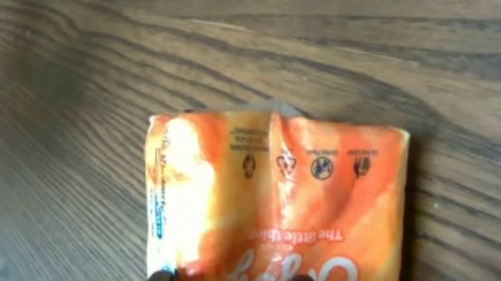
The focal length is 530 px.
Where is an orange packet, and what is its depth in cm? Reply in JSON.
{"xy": [277, 188], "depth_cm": 9.9}
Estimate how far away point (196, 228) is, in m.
0.093
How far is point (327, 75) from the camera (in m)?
0.139
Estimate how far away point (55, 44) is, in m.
0.284
